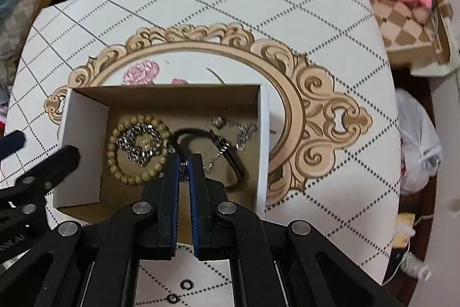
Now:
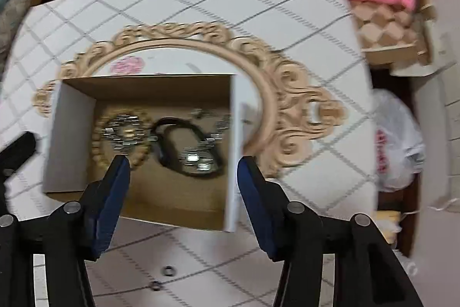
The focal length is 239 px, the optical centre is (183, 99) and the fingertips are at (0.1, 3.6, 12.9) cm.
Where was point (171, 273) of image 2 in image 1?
[188, 286]
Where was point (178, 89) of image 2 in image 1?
[198, 98]
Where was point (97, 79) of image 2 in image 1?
[113, 88]
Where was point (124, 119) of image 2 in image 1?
[140, 129]
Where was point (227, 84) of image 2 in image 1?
[254, 94]
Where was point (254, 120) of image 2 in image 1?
[278, 130]
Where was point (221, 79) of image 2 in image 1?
[247, 89]
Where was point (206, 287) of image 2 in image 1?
[223, 300]
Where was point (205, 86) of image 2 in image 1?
[228, 95]
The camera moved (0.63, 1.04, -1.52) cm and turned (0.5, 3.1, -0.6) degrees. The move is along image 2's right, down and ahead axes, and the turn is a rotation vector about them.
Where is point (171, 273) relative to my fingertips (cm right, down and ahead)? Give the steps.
In image 1: (188, 286)
Lens distortion: too large to triangulate
Depth by eye ≈ 20.7 cm
Right of the camera ≈ -1.3 cm
Down from the camera ≈ 18.6 cm
From the fingertips = (right, down, depth) - fingertips = (-1.3, 18.6, 20.7) - (0.1, 3.6, 12.9) = (-1.4, 15.0, 7.8) cm
Between the fingers? no
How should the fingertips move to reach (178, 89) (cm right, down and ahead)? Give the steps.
In image 1: (198, 98)
Lens distortion: small
Corrected for the turn = (198, 98) rotated by (-0.5, -3.1, 0.6) degrees = (185, 100)
Shift in y = 100 - 89 = 11 px
Pixels from centre = 100 - 99 = 1 px
Depth = (focal length * move down - pixels from centre * move ahead) / shift = (239 * 1.04 - 1 * (-1.52)) / 11 = (248.56 - (-1.52)) / 11 = 250.08 / 11 = 22.7 cm
Right of the camera = (x - centre x) * depth / focal length = (178 - 183) * 22.7 / 239 = -0.5 cm
Down from the camera = (y - centre y) * depth / focal length = (89 - 99) * 22.7 / 239 = -0.9 cm
From the fingertips = (right, down, depth) - fingertips = (-0.5, -0.9, 22.7) - (0.1, 3.6, 12.9) = (-0.6, -4.5, 9.8) cm
Between the fingers? no
